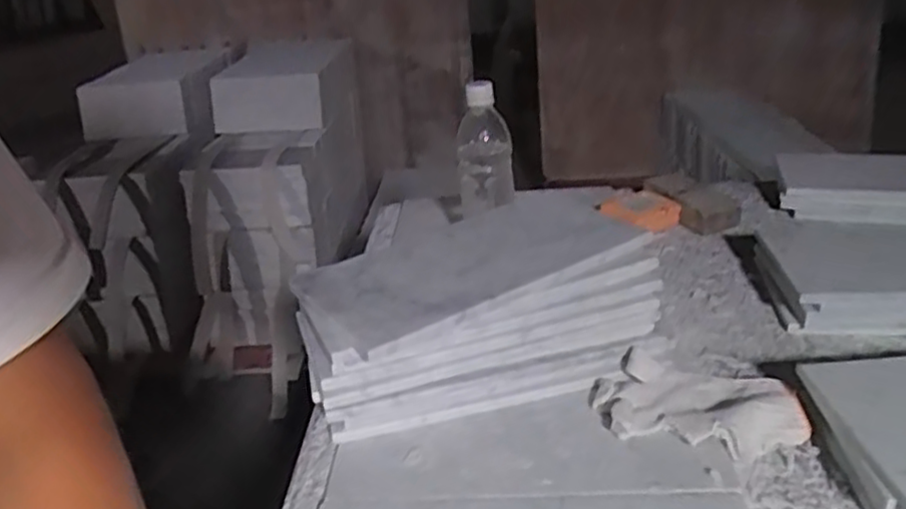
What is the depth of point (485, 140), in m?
0.810
